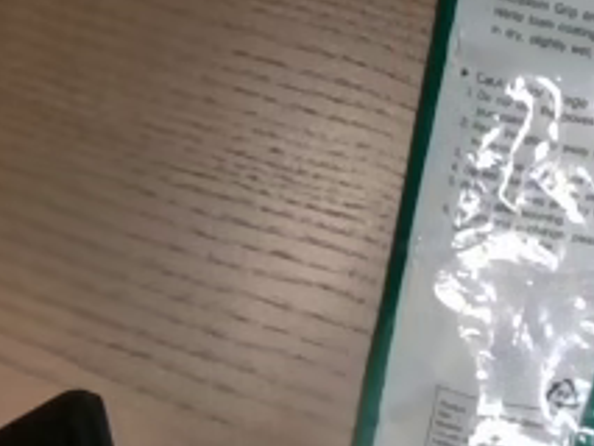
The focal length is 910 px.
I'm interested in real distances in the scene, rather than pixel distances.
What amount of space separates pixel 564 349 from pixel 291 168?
0.255ft

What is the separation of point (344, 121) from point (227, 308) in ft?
0.194

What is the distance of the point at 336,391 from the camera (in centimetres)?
24.4

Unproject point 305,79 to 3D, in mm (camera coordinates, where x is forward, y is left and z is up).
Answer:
(214, -3, 34)

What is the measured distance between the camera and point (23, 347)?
0.261 meters

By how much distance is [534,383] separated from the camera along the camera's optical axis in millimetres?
212

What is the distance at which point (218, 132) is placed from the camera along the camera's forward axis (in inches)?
8.82

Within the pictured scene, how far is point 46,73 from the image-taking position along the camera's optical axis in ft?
0.753

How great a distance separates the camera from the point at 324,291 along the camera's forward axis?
233 mm

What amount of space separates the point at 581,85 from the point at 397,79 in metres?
0.045

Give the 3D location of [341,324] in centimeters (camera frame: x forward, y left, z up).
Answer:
(23.6, -1.2, -2.5)

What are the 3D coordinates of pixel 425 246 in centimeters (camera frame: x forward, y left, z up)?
(20.9, -3.0, -0.5)

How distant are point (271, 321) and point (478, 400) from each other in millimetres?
56

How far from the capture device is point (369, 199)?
8.71 inches

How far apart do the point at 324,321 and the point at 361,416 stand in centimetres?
2.6

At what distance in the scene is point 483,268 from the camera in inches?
8.10

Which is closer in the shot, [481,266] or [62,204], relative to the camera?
[481,266]

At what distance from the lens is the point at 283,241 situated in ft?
0.758

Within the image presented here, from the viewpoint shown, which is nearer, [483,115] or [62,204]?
[483,115]

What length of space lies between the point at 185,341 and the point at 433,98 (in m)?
0.095
